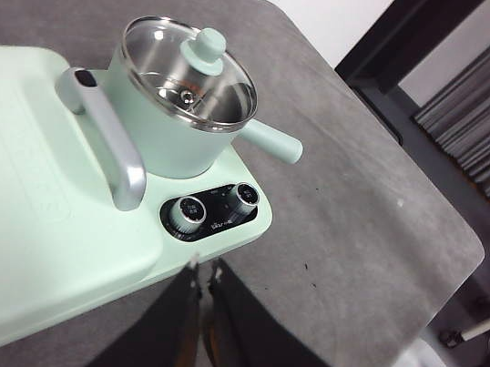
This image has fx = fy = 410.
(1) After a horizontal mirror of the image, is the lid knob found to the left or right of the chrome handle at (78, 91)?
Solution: Left
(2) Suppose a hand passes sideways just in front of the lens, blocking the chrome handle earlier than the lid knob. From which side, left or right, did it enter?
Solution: Left
